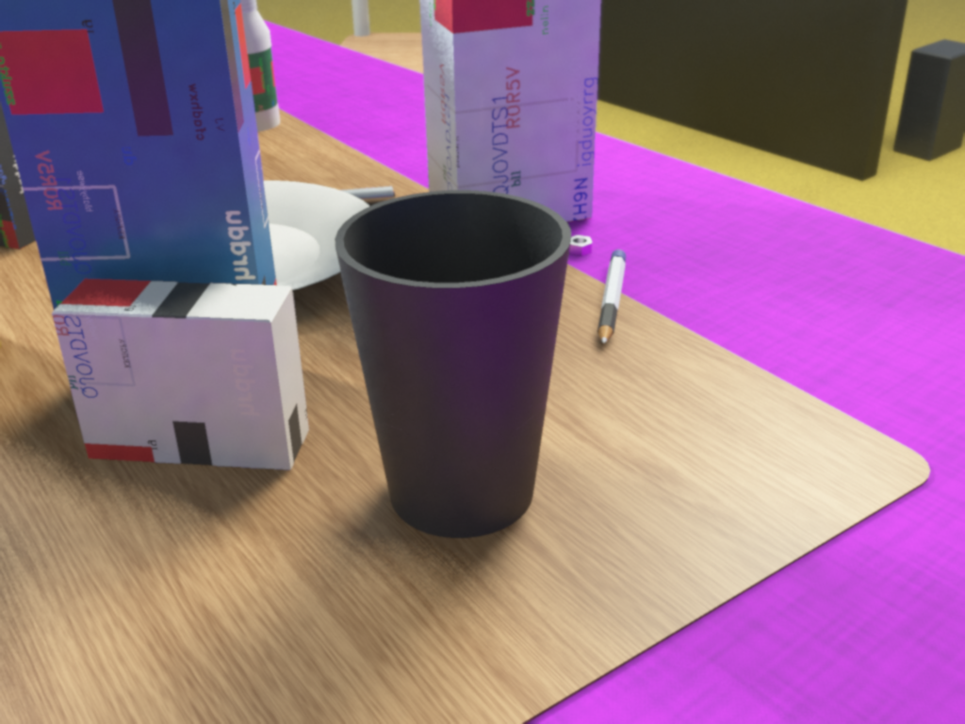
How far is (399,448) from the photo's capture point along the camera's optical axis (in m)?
0.385

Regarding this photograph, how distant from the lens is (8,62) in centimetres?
39.8

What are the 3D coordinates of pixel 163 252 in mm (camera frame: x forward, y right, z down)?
(440, -131, -45)

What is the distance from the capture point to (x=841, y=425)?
0.461m

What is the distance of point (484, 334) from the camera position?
347mm

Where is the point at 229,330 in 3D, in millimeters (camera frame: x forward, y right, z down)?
(408, -96, -12)

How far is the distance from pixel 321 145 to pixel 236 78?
1.215 feet

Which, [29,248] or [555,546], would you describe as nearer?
[555,546]

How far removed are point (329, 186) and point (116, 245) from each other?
0.287 m

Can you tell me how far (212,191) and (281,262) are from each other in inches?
6.91

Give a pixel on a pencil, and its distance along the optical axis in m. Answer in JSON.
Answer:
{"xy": [612, 295], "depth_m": 0.552}

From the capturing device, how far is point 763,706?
33.3 centimetres

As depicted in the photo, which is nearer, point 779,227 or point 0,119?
point 0,119

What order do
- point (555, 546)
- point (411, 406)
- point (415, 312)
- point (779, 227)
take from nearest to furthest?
point (415, 312) → point (411, 406) → point (555, 546) → point (779, 227)

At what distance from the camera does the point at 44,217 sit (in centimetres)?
43.0

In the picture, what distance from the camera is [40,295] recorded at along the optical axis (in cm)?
58.1

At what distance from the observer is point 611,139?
0.785 metres

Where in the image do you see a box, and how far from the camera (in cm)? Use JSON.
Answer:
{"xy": [185, 371], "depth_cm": 42.0}

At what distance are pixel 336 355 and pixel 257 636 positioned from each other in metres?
0.186
